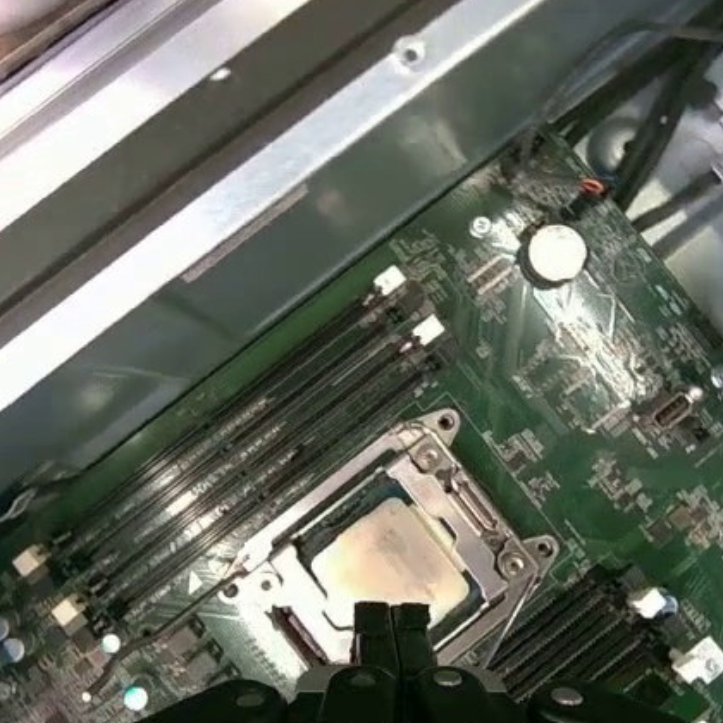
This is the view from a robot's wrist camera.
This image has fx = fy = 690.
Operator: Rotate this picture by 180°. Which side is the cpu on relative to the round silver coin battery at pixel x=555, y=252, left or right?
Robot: right
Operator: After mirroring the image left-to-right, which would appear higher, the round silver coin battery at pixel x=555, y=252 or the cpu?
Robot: the round silver coin battery
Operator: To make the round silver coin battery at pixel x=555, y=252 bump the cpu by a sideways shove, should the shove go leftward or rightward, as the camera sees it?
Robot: leftward
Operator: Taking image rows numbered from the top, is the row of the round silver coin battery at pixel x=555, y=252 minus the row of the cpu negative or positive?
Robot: negative
